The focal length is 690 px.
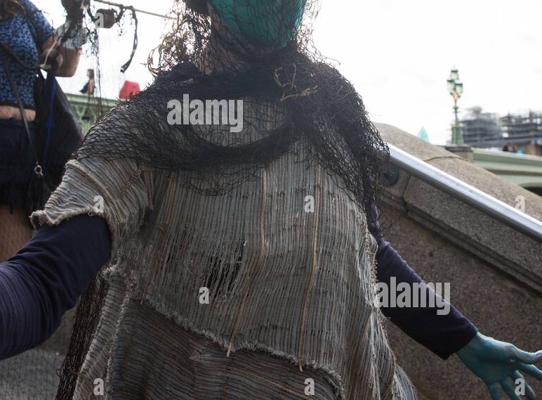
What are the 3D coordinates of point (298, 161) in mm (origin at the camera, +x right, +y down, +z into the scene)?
(59, -84, 1502)

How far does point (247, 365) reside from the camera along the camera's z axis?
1432 mm

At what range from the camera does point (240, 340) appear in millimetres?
1422

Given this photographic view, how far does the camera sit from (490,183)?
3.87 metres

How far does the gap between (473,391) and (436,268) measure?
61cm

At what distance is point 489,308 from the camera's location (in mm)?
3489

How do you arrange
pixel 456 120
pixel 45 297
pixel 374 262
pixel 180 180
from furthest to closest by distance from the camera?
1. pixel 456 120
2. pixel 374 262
3. pixel 180 180
4. pixel 45 297

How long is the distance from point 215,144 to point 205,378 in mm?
475

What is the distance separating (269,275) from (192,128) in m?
0.34

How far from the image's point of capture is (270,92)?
1.53 meters

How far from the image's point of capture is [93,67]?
354 cm

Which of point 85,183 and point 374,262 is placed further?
point 374,262

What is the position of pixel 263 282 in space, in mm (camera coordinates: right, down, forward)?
(-17, 167, 1431)

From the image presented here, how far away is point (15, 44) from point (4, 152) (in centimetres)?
49

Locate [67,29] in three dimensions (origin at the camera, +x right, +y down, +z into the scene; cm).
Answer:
(-94, -78, 307)

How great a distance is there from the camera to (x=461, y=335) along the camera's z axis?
1.95 metres

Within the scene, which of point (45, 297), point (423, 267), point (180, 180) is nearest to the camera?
point (45, 297)

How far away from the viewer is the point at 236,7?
1.47m

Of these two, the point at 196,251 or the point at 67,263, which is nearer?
the point at 67,263

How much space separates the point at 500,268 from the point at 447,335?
1.65 metres

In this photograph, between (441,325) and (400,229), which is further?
(400,229)

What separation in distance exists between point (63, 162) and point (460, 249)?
2.00 metres

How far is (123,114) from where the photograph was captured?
1403 millimetres
